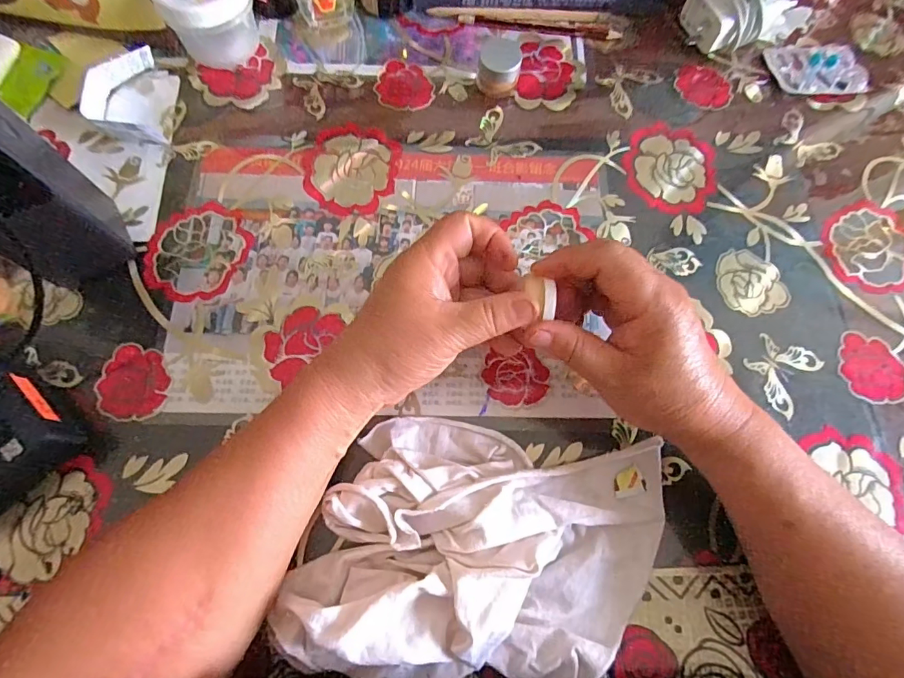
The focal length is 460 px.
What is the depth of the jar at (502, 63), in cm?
36.9
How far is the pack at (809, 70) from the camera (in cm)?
39.4
